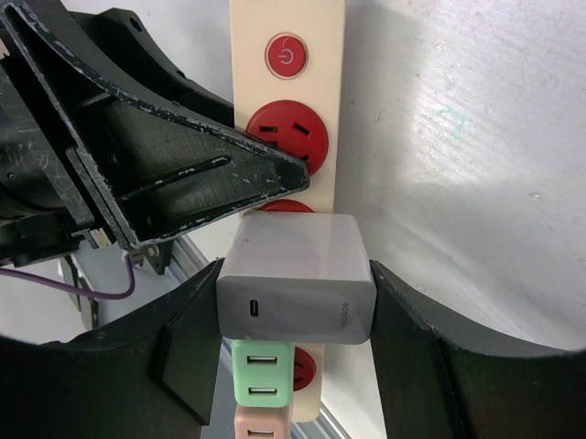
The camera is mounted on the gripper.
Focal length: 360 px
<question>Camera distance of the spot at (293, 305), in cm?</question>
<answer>12.3</answer>
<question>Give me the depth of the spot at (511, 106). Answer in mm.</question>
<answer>140</answer>
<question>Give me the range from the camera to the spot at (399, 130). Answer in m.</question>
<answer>0.175</answer>
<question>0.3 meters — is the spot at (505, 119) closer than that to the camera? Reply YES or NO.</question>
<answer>YES</answer>
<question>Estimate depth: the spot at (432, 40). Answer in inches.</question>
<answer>6.0</answer>
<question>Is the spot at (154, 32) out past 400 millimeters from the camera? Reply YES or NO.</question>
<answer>NO</answer>
